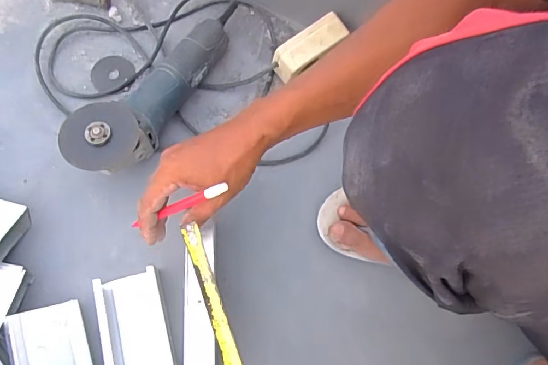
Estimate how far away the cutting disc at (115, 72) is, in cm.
63.1
